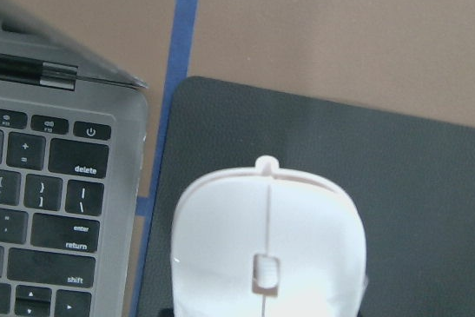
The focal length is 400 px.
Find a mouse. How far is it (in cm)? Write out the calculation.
Position in the image: (268, 238)
Edges: (171, 236), (365, 236)
Apparent size = 365 - 171 = 194 px
True size: about 7.4 cm
Depth = focal length * true size / apparent size = 400 * 7.4 / 194 = 15.3 cm
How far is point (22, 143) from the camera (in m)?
0.18
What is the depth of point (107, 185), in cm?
19.0
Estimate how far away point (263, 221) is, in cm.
14.2
